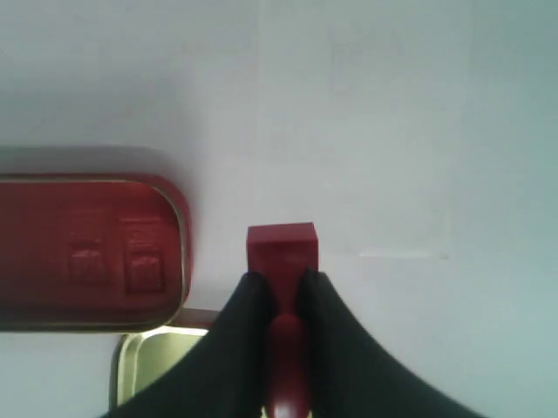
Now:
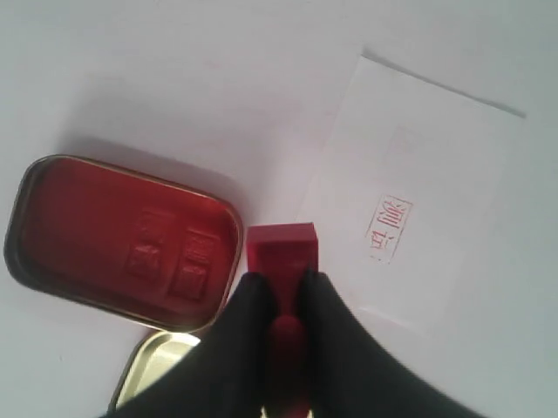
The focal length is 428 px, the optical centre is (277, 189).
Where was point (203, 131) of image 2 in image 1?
[101, 102]
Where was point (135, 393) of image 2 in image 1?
[133, 392]
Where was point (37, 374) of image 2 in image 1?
[29, 402]
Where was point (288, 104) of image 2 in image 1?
[187, 40]
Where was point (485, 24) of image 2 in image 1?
out of view
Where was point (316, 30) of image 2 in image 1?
out of view
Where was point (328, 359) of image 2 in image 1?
on the gripper
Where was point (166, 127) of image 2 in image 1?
[57, 110]
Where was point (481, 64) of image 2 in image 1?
out of view
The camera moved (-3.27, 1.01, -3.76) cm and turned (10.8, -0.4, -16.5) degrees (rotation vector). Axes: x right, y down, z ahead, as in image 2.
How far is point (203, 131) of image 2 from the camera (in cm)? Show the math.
Match in image 1: (101, 102)
Lens distortion: small
Without the rotation = (101, 102) rotated by (-10.8, 0.4, 16.5) degrees = (129, 139)
Parallax in x = 129 − 203 = -74 px
Pixels from centre = 129 − 277 = -148 px
Depth = (focal length × move right − pixels from centre × move ahead) / parallax = (428 × (-3.27) − (-148) × (-3.76)) / (-74) = (-1399.56 − 556.48) / (-74) = -1956.04 / (-74) = 26.4 cm
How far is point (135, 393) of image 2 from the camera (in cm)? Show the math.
Match in image 1: (133, 392)
Lens distortion: small
Without the rotation = (133, 392) rotated by (-10.8, 0.4, 16.5) degrees = (52, 443)
Parallax in x = 52 − 135 = -83 px
Pixels from centre = 52 − 277 = -225 px
Depth = (focal length × move right − pixels from centre × move ahead) / parallax = (428 × (-3.27) − (-225) × (-3.76)) / (-83) = (-1399.56 − 846) / (-83) = -2245.56 / (-83) = 27.1 cm
